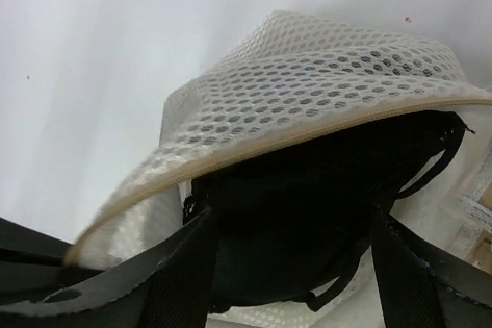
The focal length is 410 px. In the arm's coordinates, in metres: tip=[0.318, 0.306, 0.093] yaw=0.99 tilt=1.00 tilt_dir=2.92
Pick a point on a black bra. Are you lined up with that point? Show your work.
Black bra: pixel (301, 183)
Going straight down, the gripper lands at: (314, 224)
Offset right in the image ~ 0.000 m
Offset up in the image ~ 0.015 m
Image right, in the arm's axes = (cos(yaw), sin(yaw)) = (cos(0.99), sin(0.99)) = (0.549, 0.836)
Image up, in the arm's axes = (-sin(yaw), cos(yaw)) = (-0.836, 0.549)
Move = offset right * image right + offset up * image up = 0.000 * (0.549, 0.836) + 0.015 * (-0.836, 0.549) = (-0.013, 0.008) m
Target = tip + move = (0.318, 0.306) + (-0.013, 0.008) = (0.305, 0.314) m
Length of the move = sqrt((-0.013)**2 + 0.008**2) = 0.015 m
Lined up (within 0.02 m)? 0.015 < 0.02, so yes
